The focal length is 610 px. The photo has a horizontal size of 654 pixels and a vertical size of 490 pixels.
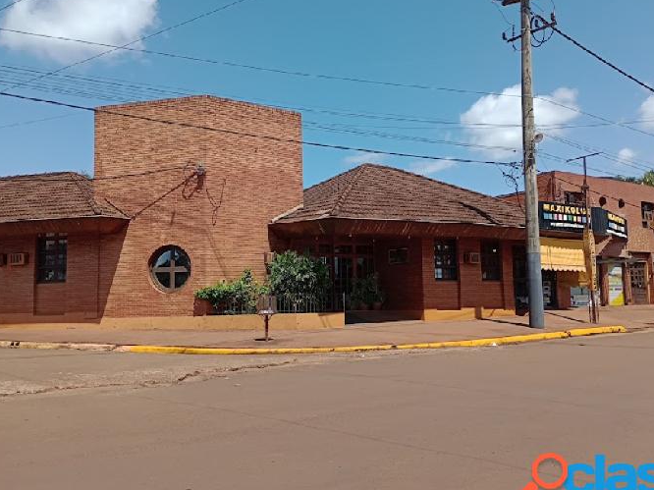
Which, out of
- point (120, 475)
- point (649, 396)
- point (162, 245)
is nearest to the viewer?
point (120, 475)

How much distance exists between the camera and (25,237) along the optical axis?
20.7 m

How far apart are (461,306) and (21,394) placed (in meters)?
15.4

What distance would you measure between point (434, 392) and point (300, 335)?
865 centimetres

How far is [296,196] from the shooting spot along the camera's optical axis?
21.1 m

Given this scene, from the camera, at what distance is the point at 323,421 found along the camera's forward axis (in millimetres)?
6776

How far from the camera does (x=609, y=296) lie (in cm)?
3079

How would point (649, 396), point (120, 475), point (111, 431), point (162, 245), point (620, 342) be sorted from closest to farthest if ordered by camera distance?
1. point (120, 475)
2. point (111, 431)
3. point (649, 396)
4. point (620, 342)
5. point (162, 245)

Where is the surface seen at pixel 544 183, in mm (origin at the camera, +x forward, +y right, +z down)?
(29033, 10431, -2966)

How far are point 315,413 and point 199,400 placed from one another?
6.39ft

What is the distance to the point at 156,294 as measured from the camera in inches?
757

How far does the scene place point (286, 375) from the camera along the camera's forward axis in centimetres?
1051

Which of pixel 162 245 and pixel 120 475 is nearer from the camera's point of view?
pixel 120 475

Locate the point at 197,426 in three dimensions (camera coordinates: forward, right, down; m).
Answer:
(6.68, -1.41, 1.98)

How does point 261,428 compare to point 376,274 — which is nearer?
point 261,428

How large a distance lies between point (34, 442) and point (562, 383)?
278 inches

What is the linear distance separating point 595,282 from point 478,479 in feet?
62.6

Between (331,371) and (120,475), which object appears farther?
(331,371)

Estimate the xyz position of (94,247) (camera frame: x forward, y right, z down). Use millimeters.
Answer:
(19859, -7480, 96)

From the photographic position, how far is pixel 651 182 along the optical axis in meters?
41.4

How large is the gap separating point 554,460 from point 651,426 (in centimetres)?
178

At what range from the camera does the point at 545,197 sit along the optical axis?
28952 millimetres

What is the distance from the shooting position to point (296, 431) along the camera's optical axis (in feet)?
20.9
